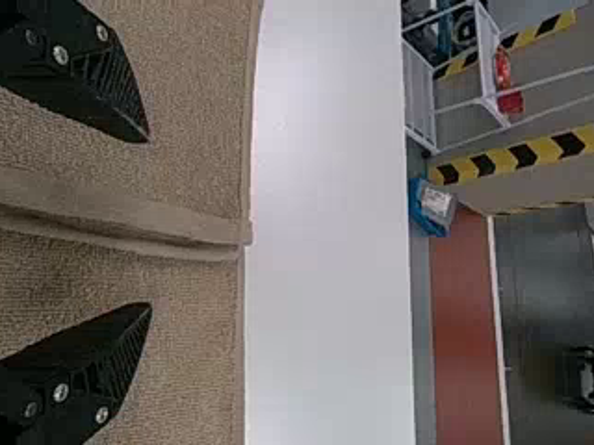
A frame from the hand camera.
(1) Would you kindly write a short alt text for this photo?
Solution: Two black gripper fingers hover over a brown textured cloth with a raised fold, beside a bare white surface.
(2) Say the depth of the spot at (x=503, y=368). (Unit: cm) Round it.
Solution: 266
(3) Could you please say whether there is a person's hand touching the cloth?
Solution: No, there isn't.
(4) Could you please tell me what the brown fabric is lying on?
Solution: A smooth white surface
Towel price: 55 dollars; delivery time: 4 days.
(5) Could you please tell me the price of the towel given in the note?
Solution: The towel's price is 55 dollars.
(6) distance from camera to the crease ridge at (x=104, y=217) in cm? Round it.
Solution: 19
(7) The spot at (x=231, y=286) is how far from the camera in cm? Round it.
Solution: 25
